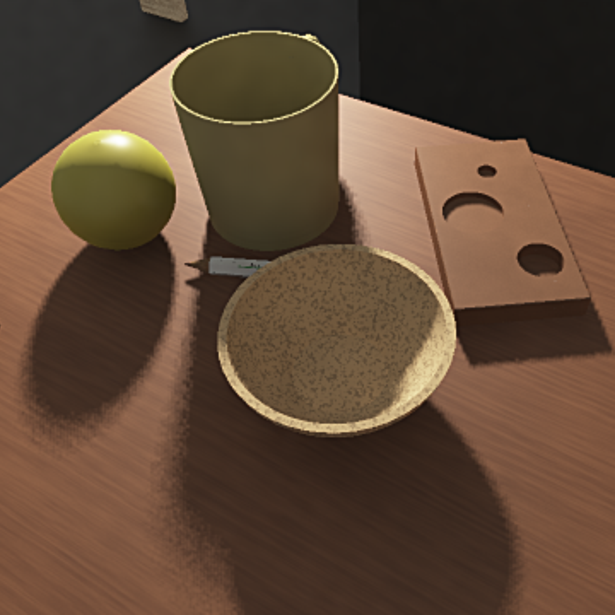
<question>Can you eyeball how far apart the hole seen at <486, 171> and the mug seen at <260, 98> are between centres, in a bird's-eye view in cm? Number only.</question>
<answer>13</answer>
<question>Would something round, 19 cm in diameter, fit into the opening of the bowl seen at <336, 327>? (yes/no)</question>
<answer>no</answer>
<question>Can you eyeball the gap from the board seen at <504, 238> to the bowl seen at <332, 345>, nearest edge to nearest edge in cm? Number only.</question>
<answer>2</answer>
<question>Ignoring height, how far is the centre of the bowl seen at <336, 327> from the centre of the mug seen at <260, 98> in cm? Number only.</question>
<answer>14</answer>
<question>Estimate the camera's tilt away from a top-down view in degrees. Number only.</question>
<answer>40</answer>
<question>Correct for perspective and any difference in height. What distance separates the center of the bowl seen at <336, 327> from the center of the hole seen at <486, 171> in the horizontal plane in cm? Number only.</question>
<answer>17</answer>
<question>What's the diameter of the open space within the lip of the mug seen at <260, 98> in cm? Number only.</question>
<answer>9</answer>
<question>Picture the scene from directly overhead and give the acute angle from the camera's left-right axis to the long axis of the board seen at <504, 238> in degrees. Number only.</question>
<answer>87</answer>
